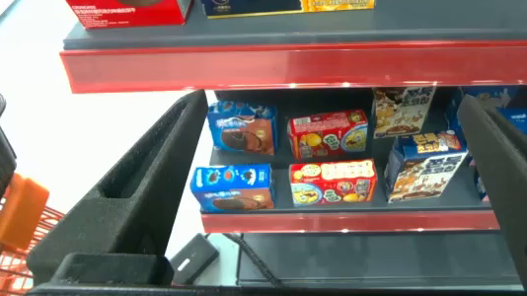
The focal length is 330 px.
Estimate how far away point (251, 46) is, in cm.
28.1
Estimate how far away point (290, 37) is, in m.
0.284
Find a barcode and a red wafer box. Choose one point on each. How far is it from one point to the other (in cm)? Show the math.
Barcode: pixel (299, 121), depth ≈ 60.9 cm
Red wafer box: pixel (337, 182), depth ≈ 58.4 cm
Offset across the image ≈ 12.7 cm
Depth offset = 60.9 - 58.4 = 2.5 cm
Total distance = √(offset across the image² + depth offset²) = √(12.7² + 2.5²) = 12.9 cm
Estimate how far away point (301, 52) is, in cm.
28.1
